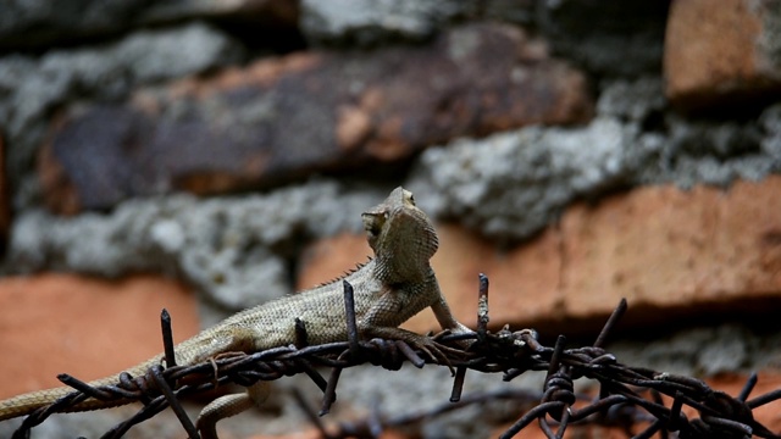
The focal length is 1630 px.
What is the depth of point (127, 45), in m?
0.698
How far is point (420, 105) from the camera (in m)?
0.632
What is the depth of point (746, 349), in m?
0.558
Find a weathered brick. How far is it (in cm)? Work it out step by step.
Position in the image: (310, 117)
Opposite edges: (42, 166), (579, 73)
Apparent span = √((579 - 42)² + (166 - 73)²) = 545 px
True span ≈ 21.5 cm
Distance = focal length × true span / apparent span = 1630 × 21.5 / 545 = 64.3 cm
